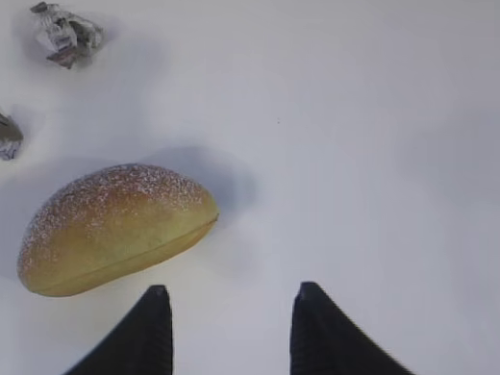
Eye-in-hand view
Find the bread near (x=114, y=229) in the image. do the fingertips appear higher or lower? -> Lower.
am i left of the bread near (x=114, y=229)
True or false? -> False.
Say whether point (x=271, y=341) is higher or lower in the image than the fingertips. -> Lower.
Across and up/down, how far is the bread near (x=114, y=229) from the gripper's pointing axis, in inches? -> Left 2.3 inches / down 1.8 inches.
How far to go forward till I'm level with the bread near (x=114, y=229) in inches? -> 4.9 inches.
